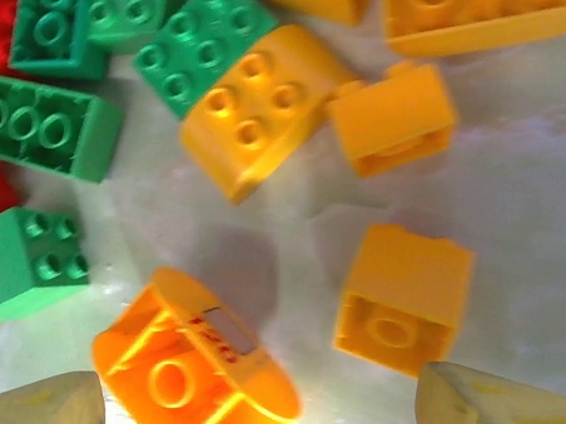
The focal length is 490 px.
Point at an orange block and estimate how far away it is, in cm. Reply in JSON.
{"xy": [406, 287], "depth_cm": 13.5}
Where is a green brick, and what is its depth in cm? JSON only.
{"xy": [34, 124], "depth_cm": 18.8}
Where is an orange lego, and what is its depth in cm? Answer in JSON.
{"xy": [209, 398], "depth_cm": 13.6}
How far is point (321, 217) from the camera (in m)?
0.171
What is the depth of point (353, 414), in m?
0.160
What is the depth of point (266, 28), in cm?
16.6
